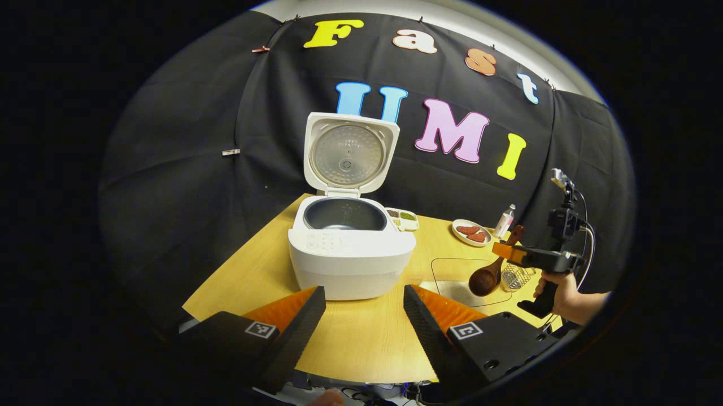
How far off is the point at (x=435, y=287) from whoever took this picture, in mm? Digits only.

413

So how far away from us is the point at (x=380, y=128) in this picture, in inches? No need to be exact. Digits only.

17

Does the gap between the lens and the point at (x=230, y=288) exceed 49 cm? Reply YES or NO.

NO

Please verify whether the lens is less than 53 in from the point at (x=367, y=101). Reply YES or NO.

YES

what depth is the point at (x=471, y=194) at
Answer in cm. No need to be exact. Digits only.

83

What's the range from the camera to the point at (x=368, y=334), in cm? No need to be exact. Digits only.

27

